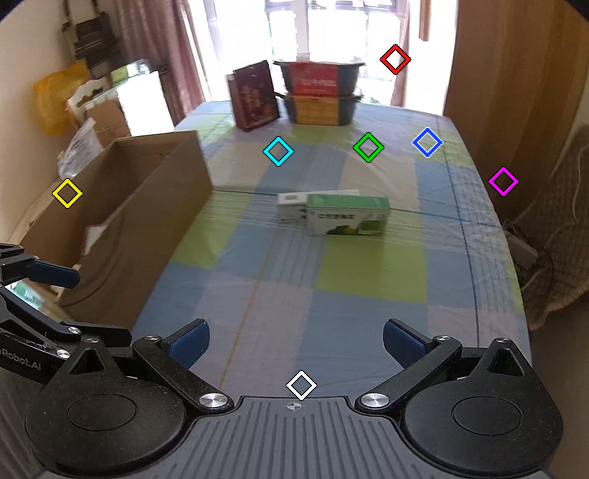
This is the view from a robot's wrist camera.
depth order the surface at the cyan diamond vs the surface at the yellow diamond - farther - The surface at the cyan diamond.
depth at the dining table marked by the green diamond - 54.4 centimeters.
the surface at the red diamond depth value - 117.2 centimeters.
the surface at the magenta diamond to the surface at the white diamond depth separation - 46.5 centimeters.
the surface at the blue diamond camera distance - 55.5 centimeters.
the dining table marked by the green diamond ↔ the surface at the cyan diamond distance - 19.1 centimeters.
